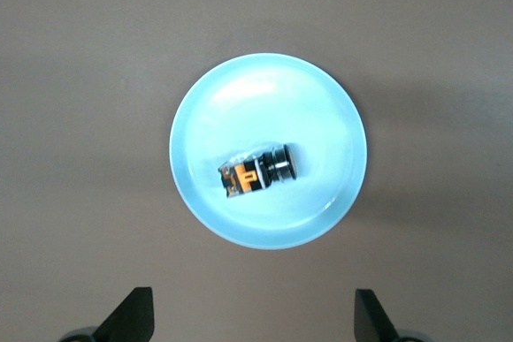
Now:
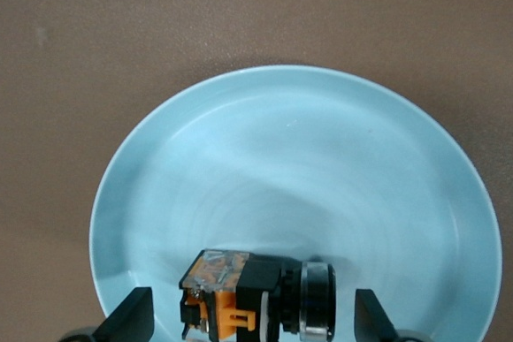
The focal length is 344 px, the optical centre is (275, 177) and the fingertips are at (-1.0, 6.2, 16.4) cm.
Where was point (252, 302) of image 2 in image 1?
[251, 166]
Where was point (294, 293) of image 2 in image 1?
[270, 158]
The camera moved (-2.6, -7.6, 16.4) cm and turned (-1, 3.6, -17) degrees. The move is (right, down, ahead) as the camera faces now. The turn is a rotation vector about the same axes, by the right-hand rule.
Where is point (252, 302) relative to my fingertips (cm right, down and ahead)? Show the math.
Match in image 1: (251, 166)
Lens distortion: small
Without the rotation = (251, 166) rotated by (1, -3.6, 17) degrees = (235, 150)
Shift in y = 150 - 302 = -152 px
Pixels from centre = 150 - 177 = -27 px
Depth = (focal length * move down - pixels from centre * move ahead) / shift = (344 * (-7.6) - (-27) * 16.4) / (-152) = (-2614.4 - (-442.8)) / (-152) = -2171.6 / (-152) = 14.3 cm
Right of the camera = (x - centre x) * depth / focal length = (252 - 275) * 14.3 / 344 = -1.0 cm
Down from the camera = (y - centre y) * depth / focal length = (302 - 177) * 14.3 / 344 = 5.2 cm
Offset = (right, down, depth) - fingertips = (-1.0, 5.2, 14.3) - (-1.0, 6.2, 16.4) = (0.0, -1.0, -2.1) cm
Would the fingertips close on that exact spot? maybe
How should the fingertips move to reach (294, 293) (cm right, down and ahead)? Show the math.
Match in image 1: (270, 158)
Lens distortion: small
Without the rotation = (270, 158) rotated by (1, -3.6, 17) degrees = (255, 148)
Shift in y = 148 - 293 = -145 px
Pixels from centre = 148 - 177 = -29 px
Depth = (focal length * move down - pixels from centre * move ahead) / shift = (344 * (-7.6) - (-29) * 16.4) / (-145) = (-2614.4 - (-475.6)) / (-145) = -2138.8 / (-145) = 14.8 cm
Right of the camera = (x - centre x) * depth / focal length = (294 - 275) * 14.8 / 344 = 0.8 cm
Down from the camera = (y - centre y) * depth / focal length = (293 - 177) * 14.8 / 344 = 5.0 cm
Offset = (right, down, depth) - fingertips = (0.8, 5.0, 14.8) - (-1.0, 6.2, 16.4) = (1.8, -1.2, -1.6) cm
Would the fingertips close on that exact spot? maybe
